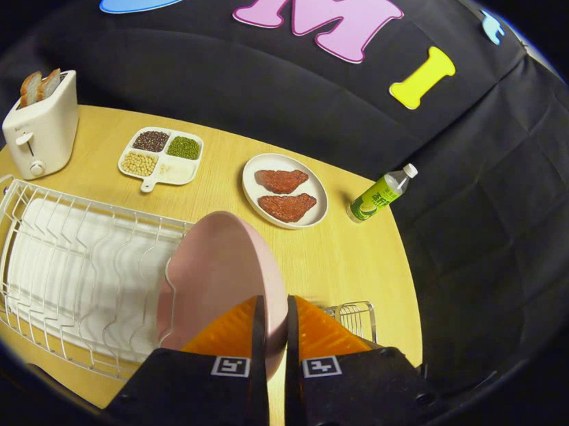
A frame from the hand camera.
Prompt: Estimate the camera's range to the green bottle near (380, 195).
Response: 465 millimeters

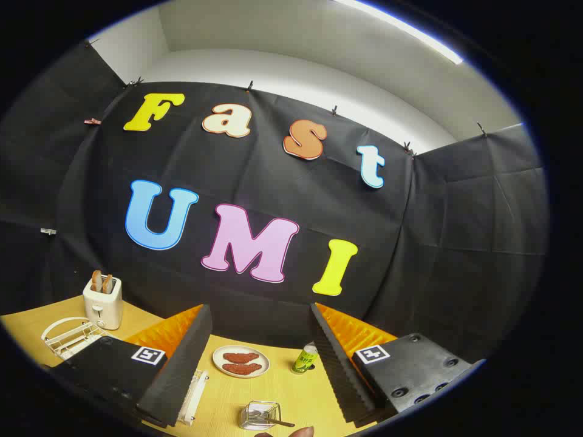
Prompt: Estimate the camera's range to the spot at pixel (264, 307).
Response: 772 millimeters

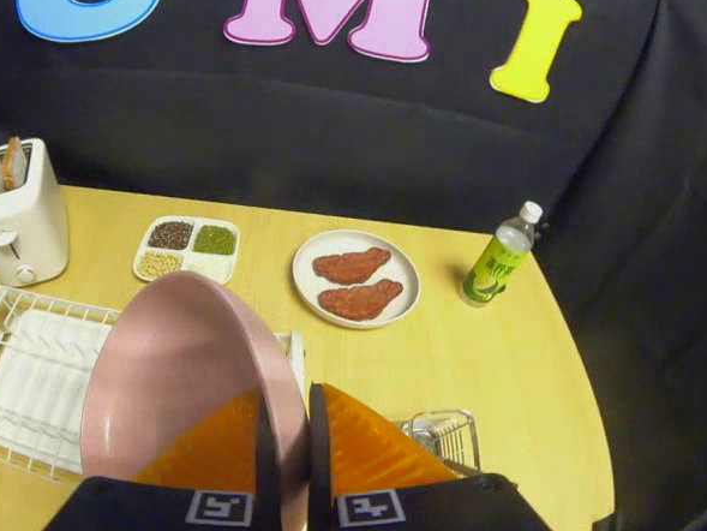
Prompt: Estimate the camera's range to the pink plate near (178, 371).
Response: 203 millimeters

